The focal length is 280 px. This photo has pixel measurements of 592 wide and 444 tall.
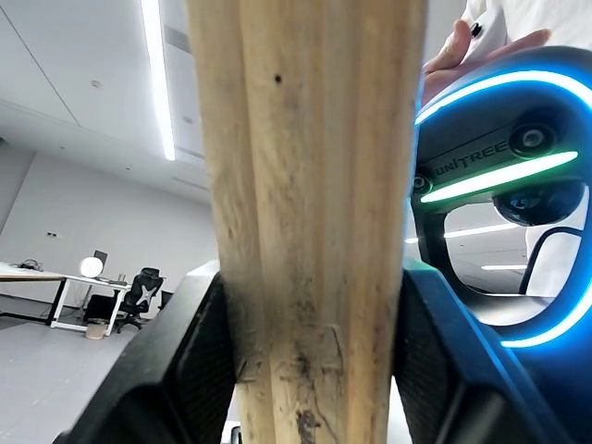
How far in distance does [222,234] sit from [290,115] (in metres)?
0.032

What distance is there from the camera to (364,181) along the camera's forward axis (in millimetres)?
64

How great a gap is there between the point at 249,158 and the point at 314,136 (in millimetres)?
16

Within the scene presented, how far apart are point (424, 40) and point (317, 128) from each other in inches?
1.09

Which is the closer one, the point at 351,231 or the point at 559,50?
the point at 351,231

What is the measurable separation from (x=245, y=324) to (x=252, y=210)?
30 mm

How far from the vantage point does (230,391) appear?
0.075 metres

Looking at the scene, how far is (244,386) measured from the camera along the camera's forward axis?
0.079 m

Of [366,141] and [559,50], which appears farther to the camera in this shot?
[559,50]

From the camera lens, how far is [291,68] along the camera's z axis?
6.1cm

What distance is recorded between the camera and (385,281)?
0.068m

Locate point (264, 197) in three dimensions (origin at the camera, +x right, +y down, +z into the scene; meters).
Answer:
(-0.009, -0.010, 0.066)

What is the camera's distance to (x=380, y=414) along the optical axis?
3.10 inches

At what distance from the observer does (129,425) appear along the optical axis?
4.8 centimetres

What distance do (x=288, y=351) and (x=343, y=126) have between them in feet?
0.191

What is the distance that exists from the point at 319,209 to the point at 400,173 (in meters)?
0.020

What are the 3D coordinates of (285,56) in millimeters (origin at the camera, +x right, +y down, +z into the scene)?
(-4, -39, 61)

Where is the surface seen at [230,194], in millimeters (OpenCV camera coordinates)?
(-17, -11, 66)

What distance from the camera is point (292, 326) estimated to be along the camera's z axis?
73mm

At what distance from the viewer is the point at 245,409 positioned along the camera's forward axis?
82mm

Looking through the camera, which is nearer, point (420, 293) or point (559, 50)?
point (420, 293)
